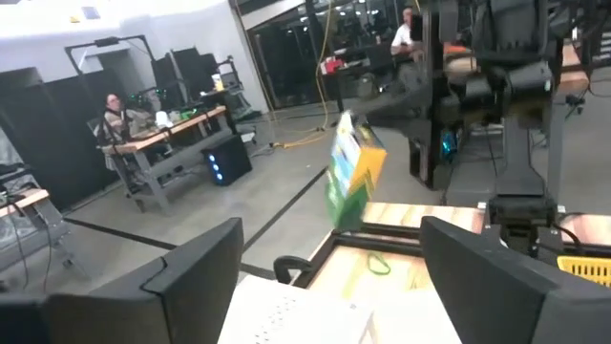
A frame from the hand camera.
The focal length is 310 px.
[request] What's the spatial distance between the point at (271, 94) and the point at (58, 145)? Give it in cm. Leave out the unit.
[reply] 304.2
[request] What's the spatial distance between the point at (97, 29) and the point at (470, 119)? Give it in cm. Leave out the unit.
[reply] 482.5
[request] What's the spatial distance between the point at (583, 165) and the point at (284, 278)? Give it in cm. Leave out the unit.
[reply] 257.1
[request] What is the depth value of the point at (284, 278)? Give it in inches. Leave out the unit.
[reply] 27.6
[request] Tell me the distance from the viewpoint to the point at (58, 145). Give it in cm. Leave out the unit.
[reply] 359.1
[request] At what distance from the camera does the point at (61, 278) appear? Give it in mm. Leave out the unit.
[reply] 2789
